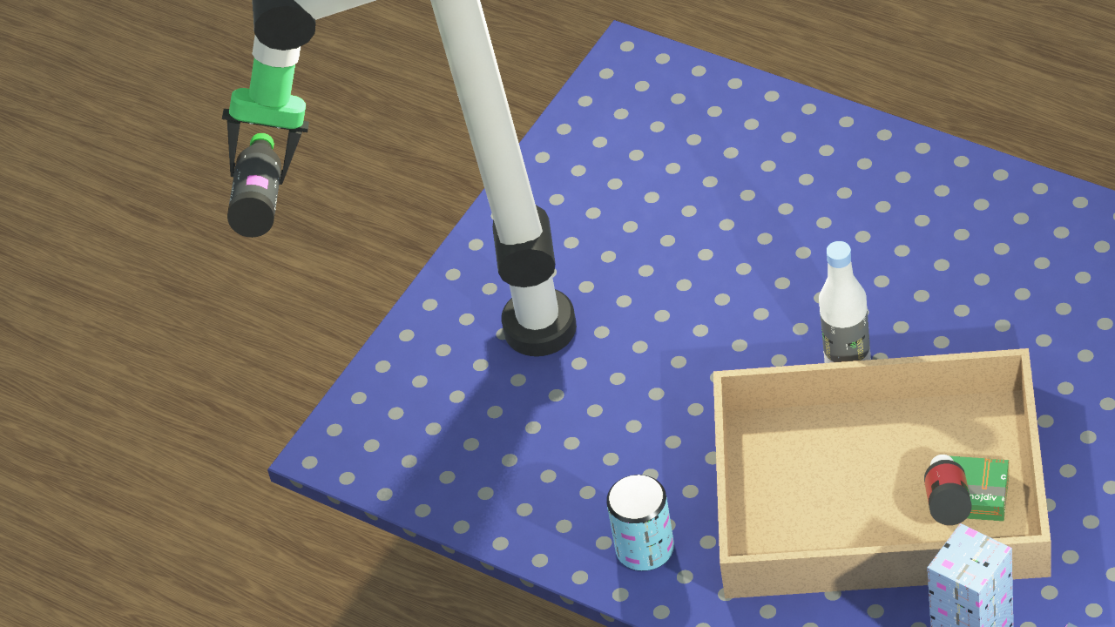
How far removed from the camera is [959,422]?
411.1 centimetres

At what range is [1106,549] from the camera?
156.03 inches

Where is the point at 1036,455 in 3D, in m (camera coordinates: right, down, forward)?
(0.589, 0.175, 3.974)

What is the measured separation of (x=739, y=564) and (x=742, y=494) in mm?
170

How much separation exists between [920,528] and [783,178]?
62.1cm

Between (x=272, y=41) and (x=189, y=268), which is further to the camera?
(x=189, y=268)

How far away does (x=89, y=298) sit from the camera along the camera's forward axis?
17.599 ft

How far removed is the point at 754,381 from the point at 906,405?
0.652ft

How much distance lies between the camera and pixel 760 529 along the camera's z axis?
4043mm

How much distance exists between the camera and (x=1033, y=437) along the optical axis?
3992 mm

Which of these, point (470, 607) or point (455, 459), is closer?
point (455, 459)

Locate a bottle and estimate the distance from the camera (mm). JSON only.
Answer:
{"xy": [843, 310], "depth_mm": 4067}

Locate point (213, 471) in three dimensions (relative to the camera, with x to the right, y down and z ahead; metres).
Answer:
(-0.543, 0.250, 5.098)

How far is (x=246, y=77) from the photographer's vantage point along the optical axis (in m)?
5.649

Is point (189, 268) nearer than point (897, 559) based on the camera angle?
No

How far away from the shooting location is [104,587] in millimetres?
4978

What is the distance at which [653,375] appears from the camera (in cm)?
422.4

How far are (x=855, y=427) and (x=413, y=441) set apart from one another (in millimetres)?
575
